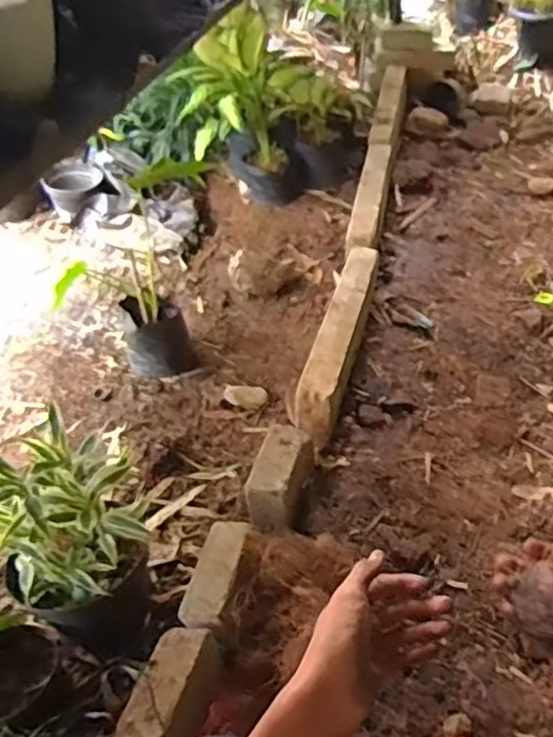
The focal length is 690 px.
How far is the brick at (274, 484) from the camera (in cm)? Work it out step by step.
Endpoints: (293, 426), (262, 530)
Physical span ≈ 20.3 cm
Span in pixels = √((293 − 262)² + (530 − 426)²) = 109 px
Distance = focal length × physical span ÷ span in pixels = 690 × 20.3 ÷ 109 = 128.5 cm
